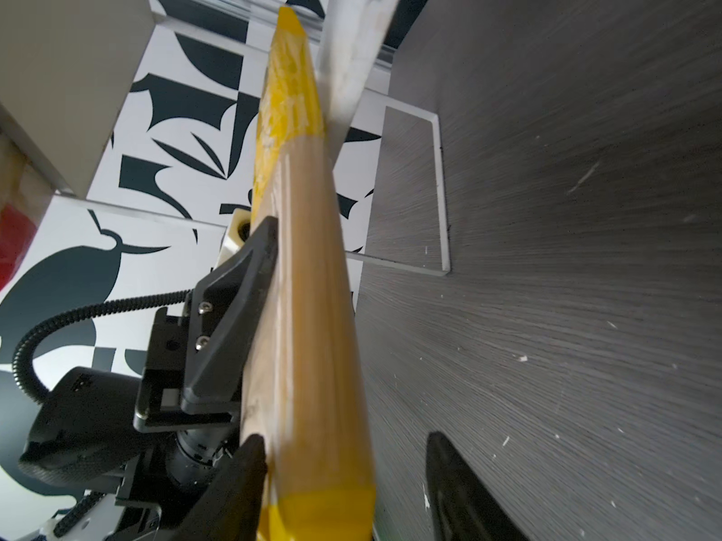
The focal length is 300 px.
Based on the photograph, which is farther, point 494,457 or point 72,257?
point 72,257

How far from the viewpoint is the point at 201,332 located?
0.148 meters

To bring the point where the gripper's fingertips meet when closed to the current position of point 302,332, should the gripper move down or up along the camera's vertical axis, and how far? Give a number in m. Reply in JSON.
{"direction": "up", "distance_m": 0.034}

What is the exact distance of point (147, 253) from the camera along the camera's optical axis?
1.810 feet

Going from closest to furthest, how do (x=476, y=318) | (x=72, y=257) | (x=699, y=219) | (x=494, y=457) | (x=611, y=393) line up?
(x=699, y=219) < (x=611, y=393) < (x=494, y=457) < (x=476, y=318) < (x=72, y=257)

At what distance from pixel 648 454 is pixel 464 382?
0.439ft

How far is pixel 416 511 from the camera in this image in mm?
309

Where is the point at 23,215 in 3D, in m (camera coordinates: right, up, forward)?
(-0.212, 0.032, 0.182)

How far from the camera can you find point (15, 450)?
0.501m

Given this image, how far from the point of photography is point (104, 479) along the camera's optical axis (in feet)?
0.634

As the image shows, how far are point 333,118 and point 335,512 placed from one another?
142 millimetres

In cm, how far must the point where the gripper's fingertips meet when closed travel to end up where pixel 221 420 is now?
9.2

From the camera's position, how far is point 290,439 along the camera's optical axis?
76 mm

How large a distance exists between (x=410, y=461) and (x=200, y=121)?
633 millimetres

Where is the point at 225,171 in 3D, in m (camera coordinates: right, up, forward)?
(-0.266, 0.181, 0.588)

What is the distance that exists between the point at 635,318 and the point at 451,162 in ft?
0.778

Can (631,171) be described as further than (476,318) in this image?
No

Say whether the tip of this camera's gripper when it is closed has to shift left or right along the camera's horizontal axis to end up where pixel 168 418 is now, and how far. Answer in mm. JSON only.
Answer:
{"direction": "left", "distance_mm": 87}

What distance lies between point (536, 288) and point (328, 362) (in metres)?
0.185

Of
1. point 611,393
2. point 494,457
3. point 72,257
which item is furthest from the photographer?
point 72,257

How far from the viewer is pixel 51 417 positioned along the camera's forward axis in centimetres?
16.6

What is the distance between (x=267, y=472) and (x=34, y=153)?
0.232 meters

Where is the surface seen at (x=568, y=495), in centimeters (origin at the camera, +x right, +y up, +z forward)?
(11.6, -11.9, 17.4)

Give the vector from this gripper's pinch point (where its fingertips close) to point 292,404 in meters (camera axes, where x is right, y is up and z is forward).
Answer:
(-0.013, 0.019, -0.015)

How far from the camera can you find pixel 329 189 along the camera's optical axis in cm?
12.1

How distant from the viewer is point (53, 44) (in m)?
0.178

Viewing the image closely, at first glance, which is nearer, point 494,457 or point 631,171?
point 631,171
